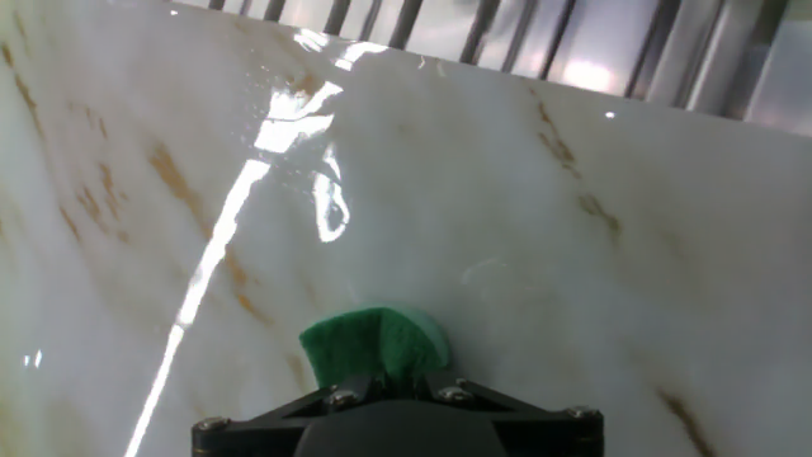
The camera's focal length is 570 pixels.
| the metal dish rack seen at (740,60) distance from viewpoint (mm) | 244 |
